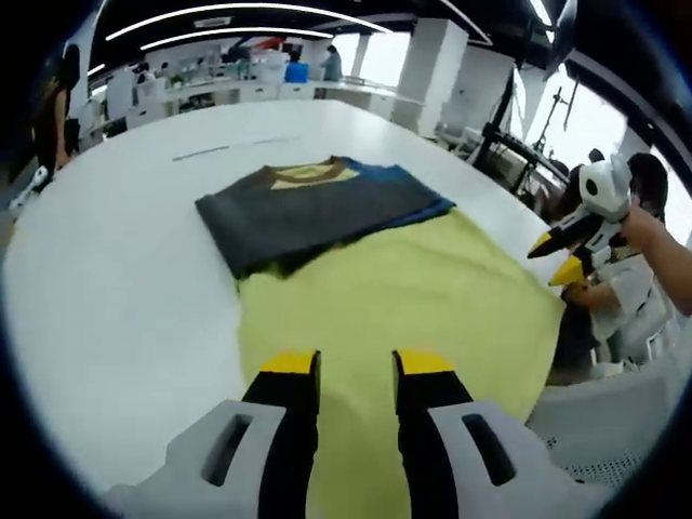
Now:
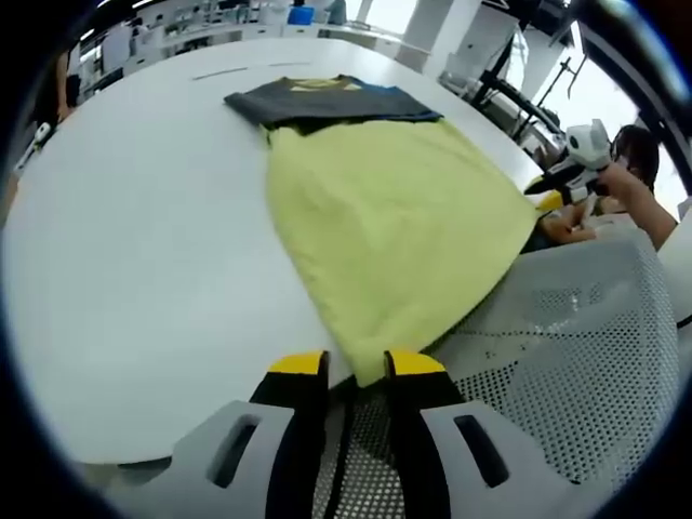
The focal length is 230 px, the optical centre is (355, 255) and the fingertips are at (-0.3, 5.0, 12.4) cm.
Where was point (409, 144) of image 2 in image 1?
[417, 267]
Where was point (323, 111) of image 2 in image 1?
[309, 235]
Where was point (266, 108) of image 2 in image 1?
[239, 235]
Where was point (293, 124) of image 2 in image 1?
[270, 265]
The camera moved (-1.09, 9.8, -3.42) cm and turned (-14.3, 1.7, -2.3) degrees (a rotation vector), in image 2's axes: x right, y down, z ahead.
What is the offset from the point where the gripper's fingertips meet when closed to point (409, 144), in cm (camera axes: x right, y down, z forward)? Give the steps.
Match in image 1: (417, 267)
Lens distortion: too large to triangulate
Depth ≈ 26.2 cm
Right of the camera ≈ 6.8 cm
Down from the camera ≈ -14.1 cm
Offset = (right, down, depth) − fingertips = (6.8, -14.1, 26.2) − (-0.3, 5.0, 12.4) = (7.1, -19.1, 13.8) cm
Between the fingers? no
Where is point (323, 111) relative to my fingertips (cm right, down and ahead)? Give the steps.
Match in image 1: (309, 235)
Lens distortion: too large to triangulate
Depth ≈ 24.2 cm
Right of the camera ≈ -3.9 cm
Down from the camera ≈ -17.7 cm
Offset = (right, down, depth) − fingertips = (-3.9, -17.7, 24.2) − (-0.3, 5.0, 12.4) = (-3.6, -22.7, 11.8) cm
Between the fingers? no
